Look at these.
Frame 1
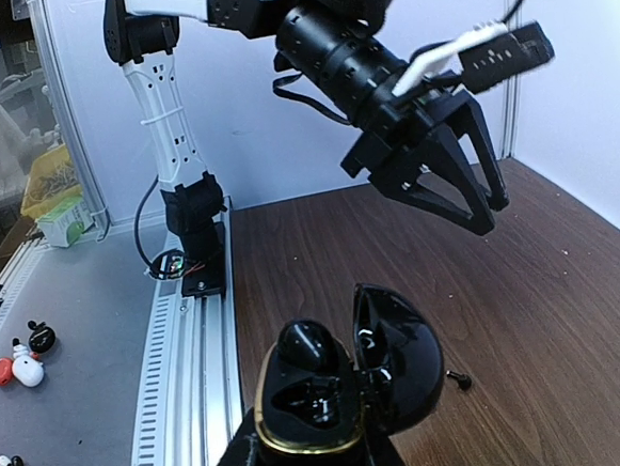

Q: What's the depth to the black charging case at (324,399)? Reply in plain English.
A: The depth is 7.4 centimetres.
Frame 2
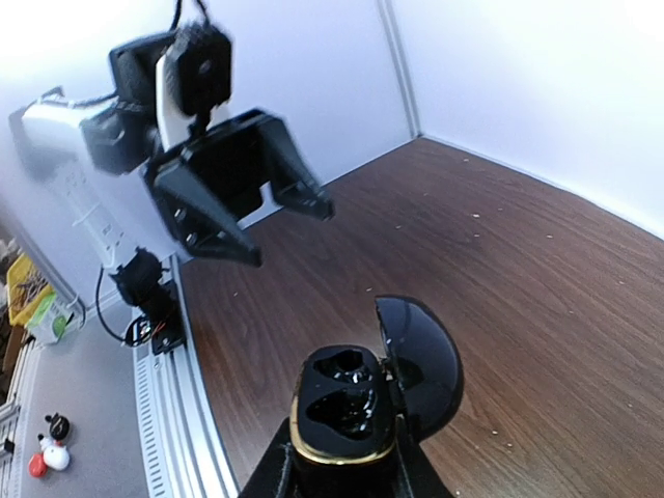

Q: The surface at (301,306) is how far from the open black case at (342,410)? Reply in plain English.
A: Just about 47.7 centimetres.
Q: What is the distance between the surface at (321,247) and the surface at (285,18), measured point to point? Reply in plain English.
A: That's roughly 51.7 centimetres.
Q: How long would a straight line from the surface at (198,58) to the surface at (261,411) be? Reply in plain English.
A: Best guess: 40.3 centimetres.
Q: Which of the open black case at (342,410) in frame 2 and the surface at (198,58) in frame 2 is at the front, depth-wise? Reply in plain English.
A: The open black case at (342,410) in frame 2 sits closer.
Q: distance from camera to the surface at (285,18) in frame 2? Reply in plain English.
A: Depth: 66.5 centimetres.
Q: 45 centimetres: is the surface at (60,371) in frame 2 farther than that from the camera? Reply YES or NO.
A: YES
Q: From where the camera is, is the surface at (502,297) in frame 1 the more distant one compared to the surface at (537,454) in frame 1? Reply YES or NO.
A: YES
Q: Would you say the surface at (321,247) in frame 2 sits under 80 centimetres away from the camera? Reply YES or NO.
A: YES
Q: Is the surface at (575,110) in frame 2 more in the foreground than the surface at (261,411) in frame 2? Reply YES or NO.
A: NO
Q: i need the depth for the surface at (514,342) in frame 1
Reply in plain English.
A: 37.8 centimetres or so.
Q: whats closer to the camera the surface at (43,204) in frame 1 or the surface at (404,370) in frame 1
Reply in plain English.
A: The surface at (404,370) in frame 1 is nearer.
